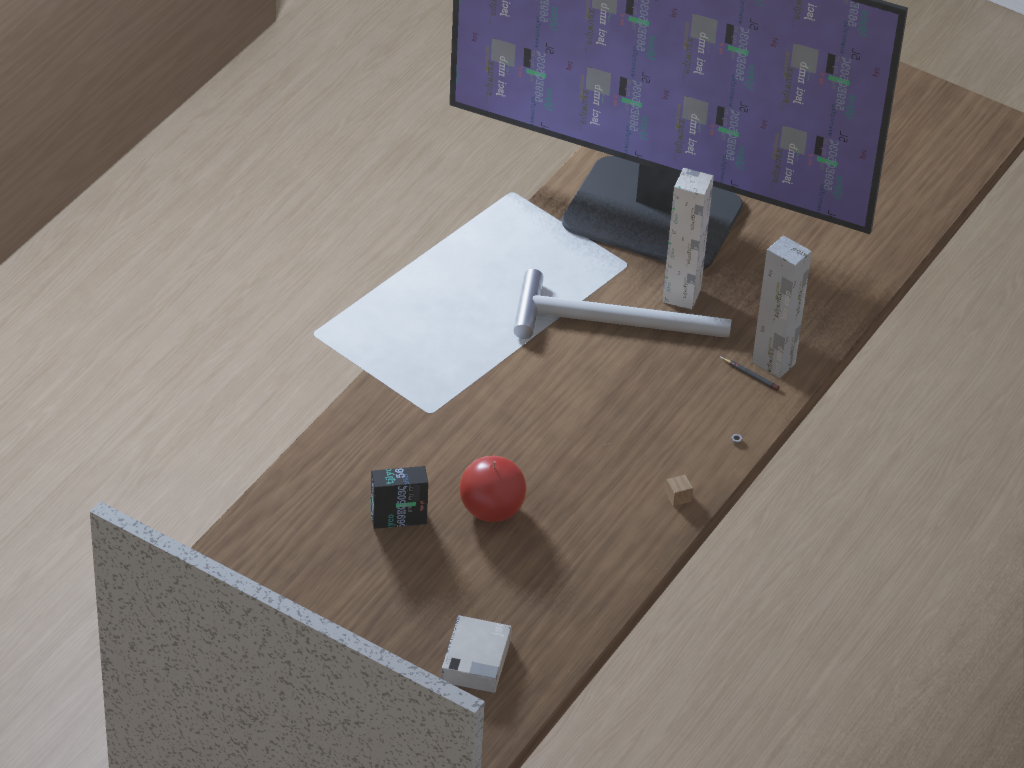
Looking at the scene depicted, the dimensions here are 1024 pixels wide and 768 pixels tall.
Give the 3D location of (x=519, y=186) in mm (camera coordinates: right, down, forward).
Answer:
(13, -346, 5669)

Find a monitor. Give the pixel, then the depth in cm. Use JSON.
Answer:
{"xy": [692, 102], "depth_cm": 432.7}

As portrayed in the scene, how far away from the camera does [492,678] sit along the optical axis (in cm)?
386.3

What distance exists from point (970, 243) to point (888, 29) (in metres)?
1.54

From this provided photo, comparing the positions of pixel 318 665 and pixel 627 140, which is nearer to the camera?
pixel 318 665

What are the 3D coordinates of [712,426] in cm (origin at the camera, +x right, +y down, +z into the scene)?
(26.1, 5.5, 421.3)

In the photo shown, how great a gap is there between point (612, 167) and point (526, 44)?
0.860 feet

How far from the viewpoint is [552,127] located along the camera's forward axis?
4458 millimetres

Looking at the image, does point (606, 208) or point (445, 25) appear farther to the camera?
point (445, 25)

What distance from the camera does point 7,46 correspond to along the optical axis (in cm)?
520.6

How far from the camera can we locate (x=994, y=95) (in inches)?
232.28

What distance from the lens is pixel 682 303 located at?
14.316 ft

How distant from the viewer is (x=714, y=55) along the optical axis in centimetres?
425.8

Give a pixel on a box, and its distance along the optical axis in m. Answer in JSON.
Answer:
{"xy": [476, 654], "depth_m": 3.887}

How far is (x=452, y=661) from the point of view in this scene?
387.8cm

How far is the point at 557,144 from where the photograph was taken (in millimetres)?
5753

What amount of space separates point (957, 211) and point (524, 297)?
2.133 ft

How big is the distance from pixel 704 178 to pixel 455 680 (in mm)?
789

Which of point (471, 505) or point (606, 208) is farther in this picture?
point (606, 208)
